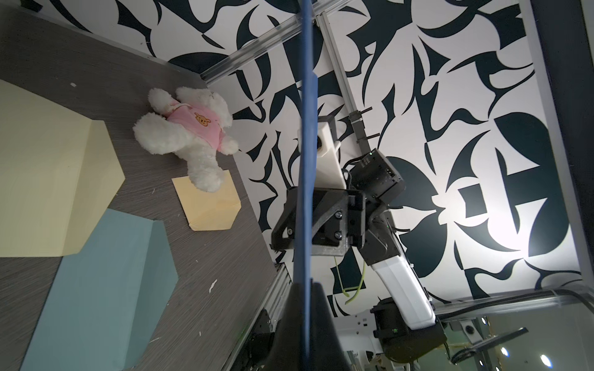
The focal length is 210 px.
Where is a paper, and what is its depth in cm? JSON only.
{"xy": [211, 210], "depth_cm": 56.1}
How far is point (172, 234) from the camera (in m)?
0.443
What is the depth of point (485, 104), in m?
0.612
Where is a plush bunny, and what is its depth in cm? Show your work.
Location: (188, 133)
Endpoints: (148, 113), (233, 153)
Apparent size = sqrt((233 - 148)**2 + (153 - 113)**2) = 94 px
Actual size ~ 21.6 cm
Distance = focal length * actual size / apparent size = 210 * 21.6 / 94 = 48.3 cm
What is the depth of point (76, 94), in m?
0.360
